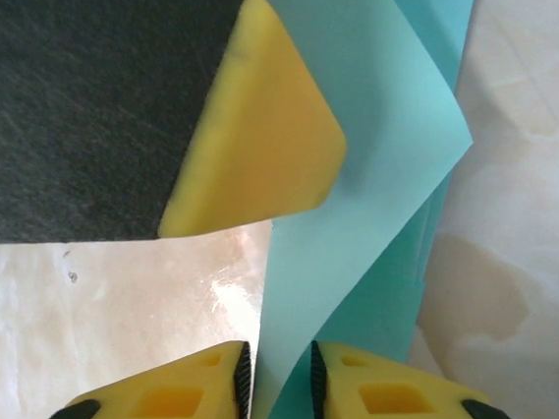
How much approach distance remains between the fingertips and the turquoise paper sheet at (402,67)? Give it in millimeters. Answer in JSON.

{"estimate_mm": 32}

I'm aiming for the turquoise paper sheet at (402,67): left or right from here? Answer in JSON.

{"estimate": "right"}

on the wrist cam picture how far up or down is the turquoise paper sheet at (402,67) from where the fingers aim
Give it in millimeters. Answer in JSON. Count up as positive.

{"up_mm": 64}

